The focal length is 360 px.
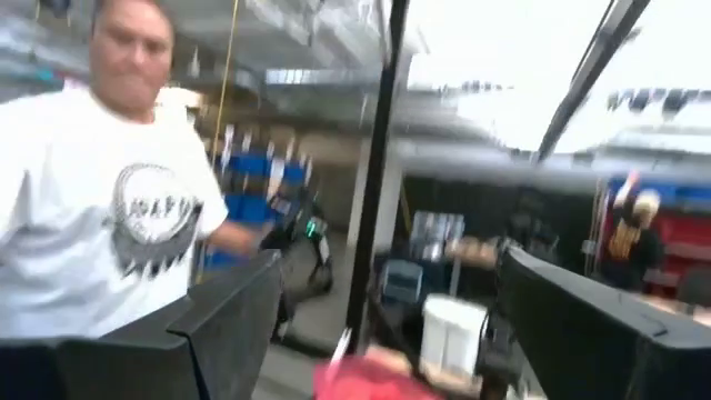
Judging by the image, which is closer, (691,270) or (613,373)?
(613,373)

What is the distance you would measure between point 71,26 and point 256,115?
161.9 cm

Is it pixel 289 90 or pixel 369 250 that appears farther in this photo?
pixel 289 90

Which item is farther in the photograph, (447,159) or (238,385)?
(447,159)

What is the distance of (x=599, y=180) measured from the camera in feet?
10.412

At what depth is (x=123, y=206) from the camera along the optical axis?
599 mm

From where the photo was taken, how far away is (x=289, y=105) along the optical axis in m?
3.735

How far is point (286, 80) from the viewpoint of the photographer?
3.726m

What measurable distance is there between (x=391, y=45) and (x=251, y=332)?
807 mm

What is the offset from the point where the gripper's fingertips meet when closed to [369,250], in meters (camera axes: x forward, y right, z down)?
(0.831, 0.025, 0.109)

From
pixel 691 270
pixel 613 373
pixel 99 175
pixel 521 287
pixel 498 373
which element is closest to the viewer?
pixel 613 373

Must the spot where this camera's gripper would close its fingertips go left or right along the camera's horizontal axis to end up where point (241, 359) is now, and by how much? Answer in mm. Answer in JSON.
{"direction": "left", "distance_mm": 35}

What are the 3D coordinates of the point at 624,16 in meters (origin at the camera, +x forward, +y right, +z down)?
(1.033, 0.782, -0.539)

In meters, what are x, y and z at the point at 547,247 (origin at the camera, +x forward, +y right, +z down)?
(0.819, 0.439, 0.105)

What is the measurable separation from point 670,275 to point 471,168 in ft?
5.926

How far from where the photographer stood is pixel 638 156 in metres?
3.097

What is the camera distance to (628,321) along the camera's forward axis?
6.4 cm

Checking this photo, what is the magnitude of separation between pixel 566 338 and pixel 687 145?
3.996m

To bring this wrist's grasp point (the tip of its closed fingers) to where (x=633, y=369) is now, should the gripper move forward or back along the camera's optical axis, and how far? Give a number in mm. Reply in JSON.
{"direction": "back", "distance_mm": 49}

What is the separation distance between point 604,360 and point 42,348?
0.083 metres

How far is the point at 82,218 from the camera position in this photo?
55.8 cm

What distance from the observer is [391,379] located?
0.869 m

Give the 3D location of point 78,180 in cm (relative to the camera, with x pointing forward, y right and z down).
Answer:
(55.1, -43.0, -3.3)

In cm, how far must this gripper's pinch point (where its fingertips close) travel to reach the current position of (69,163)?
63.0

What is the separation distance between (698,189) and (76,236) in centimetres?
399.8

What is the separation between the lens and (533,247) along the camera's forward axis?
0.808m

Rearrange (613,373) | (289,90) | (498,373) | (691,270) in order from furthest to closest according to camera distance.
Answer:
(289,90) → (691,270) → (498,373) → (613,373)
